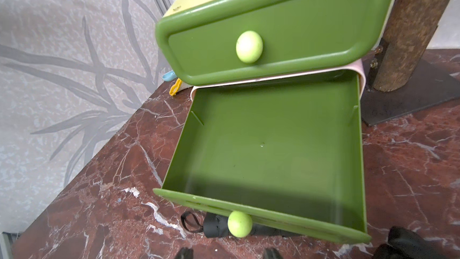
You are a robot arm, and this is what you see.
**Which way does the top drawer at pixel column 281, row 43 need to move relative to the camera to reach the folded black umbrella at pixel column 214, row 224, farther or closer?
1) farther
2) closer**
1)

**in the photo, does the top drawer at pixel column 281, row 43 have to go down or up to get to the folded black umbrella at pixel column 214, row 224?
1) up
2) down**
2)

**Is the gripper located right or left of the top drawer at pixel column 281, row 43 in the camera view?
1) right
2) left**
2)

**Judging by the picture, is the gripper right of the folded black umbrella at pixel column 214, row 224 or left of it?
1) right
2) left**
1)

